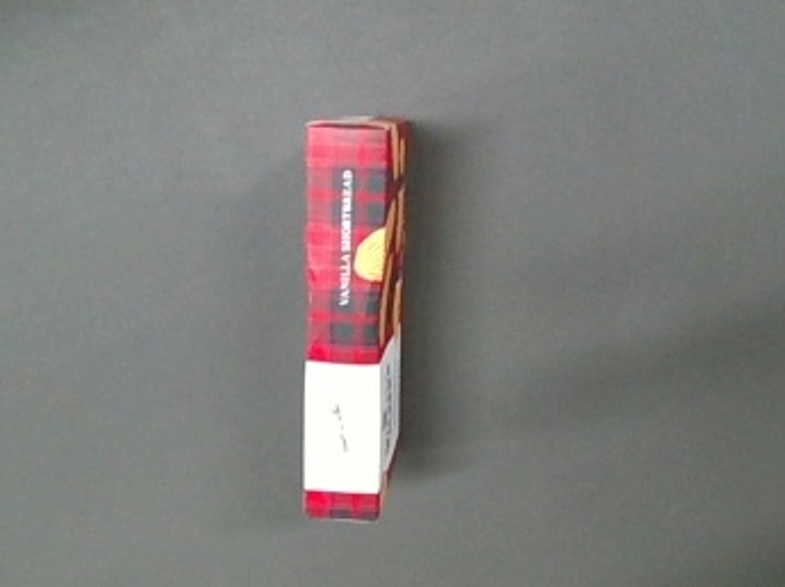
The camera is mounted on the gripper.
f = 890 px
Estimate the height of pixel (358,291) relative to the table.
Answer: It's 0.091 metres up.
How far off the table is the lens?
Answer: The camera is at 0.527 metres.
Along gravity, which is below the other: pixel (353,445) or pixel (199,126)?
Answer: It's pixel (199,126).
